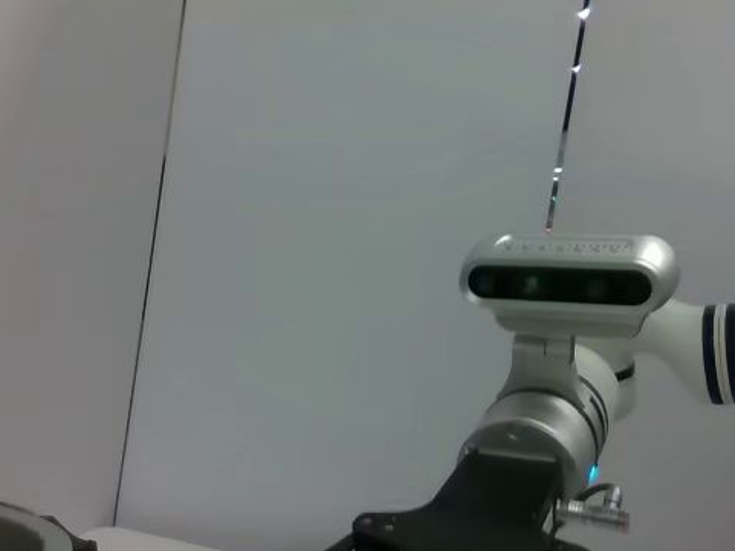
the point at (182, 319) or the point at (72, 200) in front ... The point at (72, 200)
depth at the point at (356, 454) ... 91.8 centimeters
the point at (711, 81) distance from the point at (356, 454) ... 48.8 centimeters
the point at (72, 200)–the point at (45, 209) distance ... 4.0 centimeters
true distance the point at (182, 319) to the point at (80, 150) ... 21.5 centimeters
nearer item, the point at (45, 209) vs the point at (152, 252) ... The point at (45, 209)
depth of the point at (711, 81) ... 89.9 centimeters
